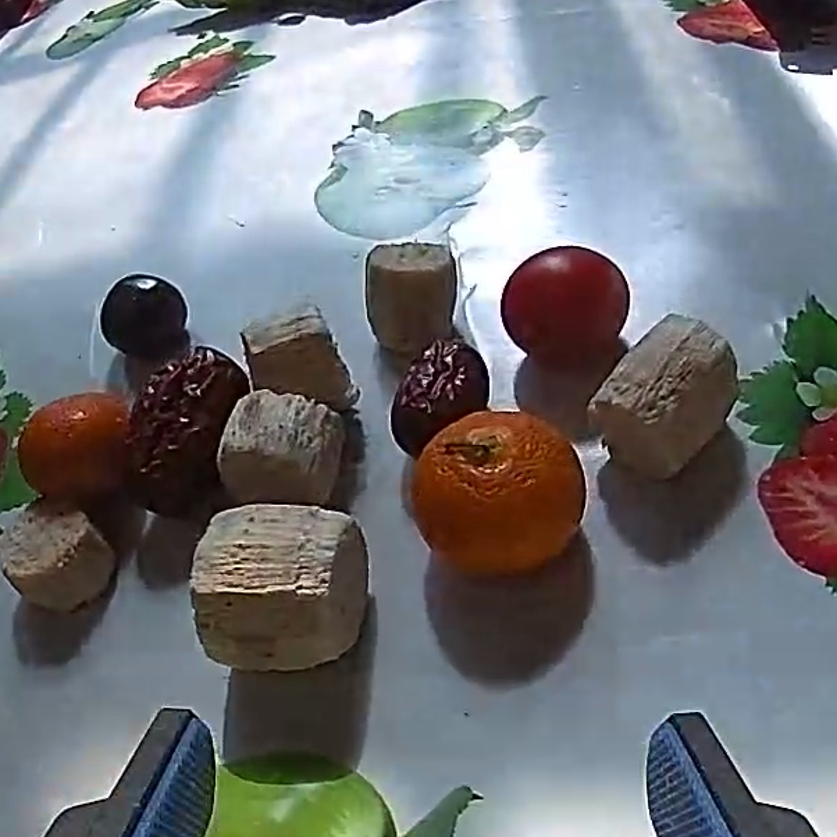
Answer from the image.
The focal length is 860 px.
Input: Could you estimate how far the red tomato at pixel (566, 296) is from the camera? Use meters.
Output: 0.195 m.
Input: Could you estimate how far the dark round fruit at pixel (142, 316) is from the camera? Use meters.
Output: 0.239 m.
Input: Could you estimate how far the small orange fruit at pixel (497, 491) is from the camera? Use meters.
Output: 0.162 m.
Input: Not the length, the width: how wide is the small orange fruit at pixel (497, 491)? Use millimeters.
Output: 35 mm.
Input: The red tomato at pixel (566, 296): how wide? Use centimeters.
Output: 3.1 cm.
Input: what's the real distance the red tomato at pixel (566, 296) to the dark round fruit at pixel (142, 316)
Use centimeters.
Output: 12.5 cm.
